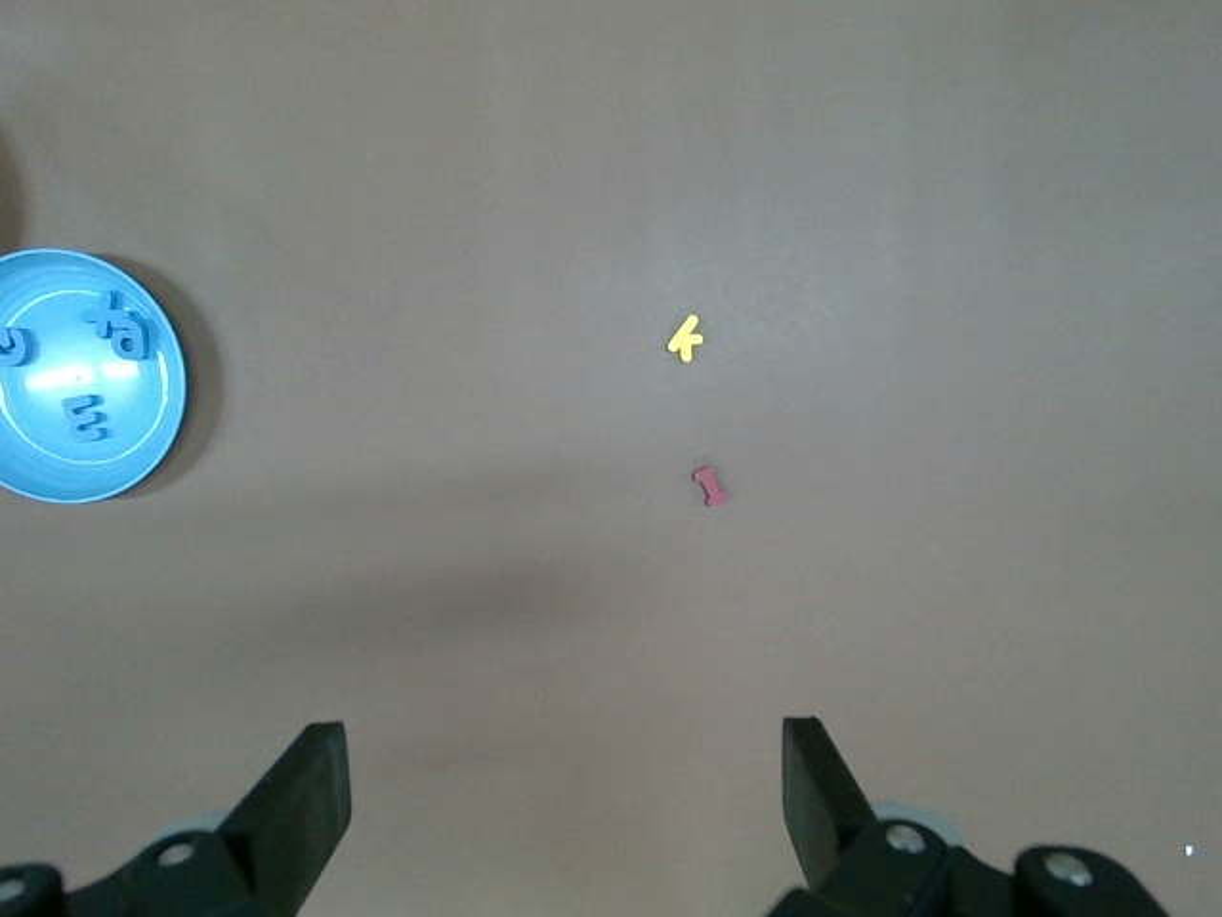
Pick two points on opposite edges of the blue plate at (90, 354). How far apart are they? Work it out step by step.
Actual size: about 18.9 cm
Edges: (93, 258), (93, 499)
Apparent size = 499 - 258 = 241 px
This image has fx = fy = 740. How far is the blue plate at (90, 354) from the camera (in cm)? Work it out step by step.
Distance = focal length * actual size / apparent size = 740 * 18.9 / 241 = 58.0 cm
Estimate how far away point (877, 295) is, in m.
0.588
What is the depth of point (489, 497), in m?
0.608
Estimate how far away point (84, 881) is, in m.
0.649
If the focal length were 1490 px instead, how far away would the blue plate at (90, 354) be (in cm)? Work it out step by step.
Distance = focal length * actual size / apparent size = 1490 * 18.9 / 241 = 116.9 cm
